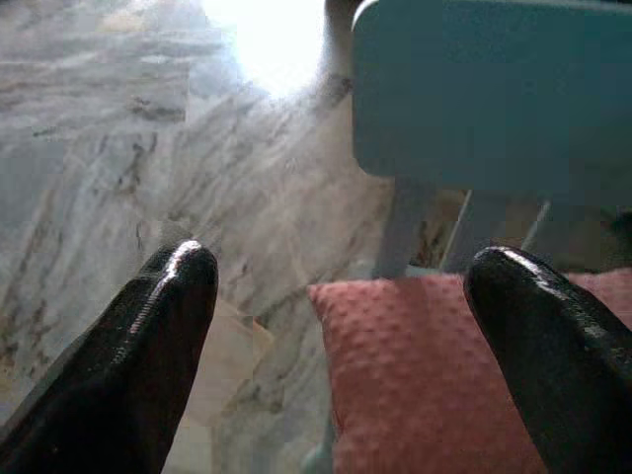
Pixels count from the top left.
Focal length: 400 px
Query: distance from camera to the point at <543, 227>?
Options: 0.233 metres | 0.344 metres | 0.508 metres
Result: 0.508 metres
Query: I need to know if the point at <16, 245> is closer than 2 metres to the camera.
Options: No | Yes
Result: Yes
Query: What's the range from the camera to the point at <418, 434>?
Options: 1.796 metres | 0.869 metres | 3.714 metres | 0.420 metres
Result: 0.420 metres
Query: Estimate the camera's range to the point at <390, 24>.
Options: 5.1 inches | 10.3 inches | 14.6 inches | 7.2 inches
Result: 14.6 inches
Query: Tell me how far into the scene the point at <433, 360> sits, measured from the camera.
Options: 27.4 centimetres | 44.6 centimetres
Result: 44.6 centimetres
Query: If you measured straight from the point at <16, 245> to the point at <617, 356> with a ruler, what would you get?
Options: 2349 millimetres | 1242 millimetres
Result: 1242 millimetres
